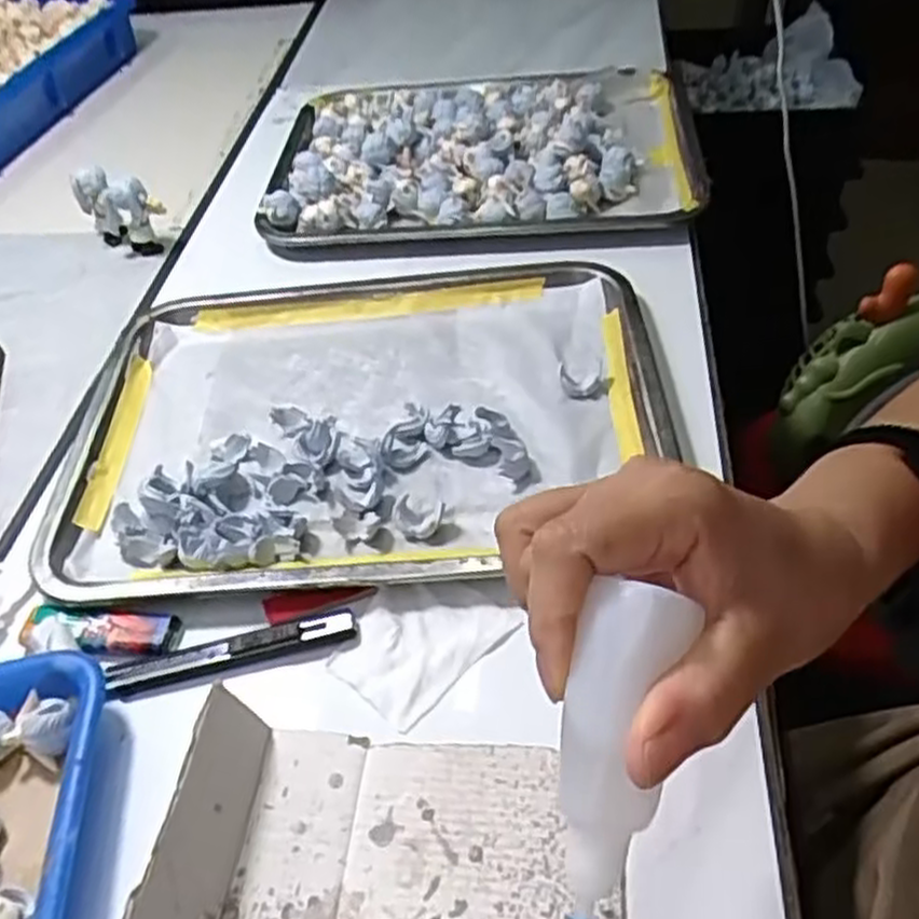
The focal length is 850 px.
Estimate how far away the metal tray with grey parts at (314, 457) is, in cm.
51.4
